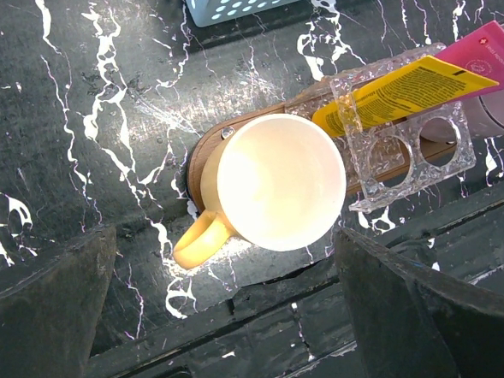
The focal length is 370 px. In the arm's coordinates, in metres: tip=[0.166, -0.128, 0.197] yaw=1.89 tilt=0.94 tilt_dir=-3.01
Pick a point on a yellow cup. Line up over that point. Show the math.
Yellow cup: pixel (272, 178)
Where the gripper would land: (172, 218)
Error right in the image ≈ 0.045 m
Error up in the image ≈ 0.028 m
Image right, in the arm's axes = (cos(yaw), sin(yaw)) = (cos(1.89), sin(1.89)) = (-0.314, 0.949)
Image up, in the arm's axes = (-sin(yaw), cos(yaw)) = (-0.949, -0.314)
Move = error right × image right + error up × image up = 0.045 × (-0.314, 0.949) + 0.028 × (-0.949, -0.314) = (-0.041, 0.034) m
Goal = tip + move = (0.166, -0.128) + (-0.041, 0.034) = (0.125, -0.094) m
Distance to move = √((-0.041)² + 0.034²) = 0.053 m
Lined up before moving (within 0.02 m)? 0.053 ≥ 0.02, so no
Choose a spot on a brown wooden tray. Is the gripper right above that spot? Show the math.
Brown wooden tray: pixel (431, 146)
Where the gripper would land: (172, 218)
Error right in the image ≈ 0.251 m
Error up in the image ≈ 0.072 m
Image right, in the arm's axes = (cos(yaw), sin(yaw)) = (cos(1.89), sin(1.89)) = (-0.314, 0.949)
Image up, in the arm's axes = (-sin(yaw), cos(yaw)) = (-0.949, -0.314)
Move = error right × image right + error up × image up = 0.251 × (-0.314, 0.949) + 0.072 × (-0.949, -0.314) = (-0.147, 0.216) m
Goal = tip + move = (0.166, -0.128) + (-0.147, 0.216) = (0.019, 0.088) m
Distance to move = √((-0.147)² + 0.216²) = 0.261 m
Lined up (within 0.02 m)? 0.261 ≥ 0.02, so no
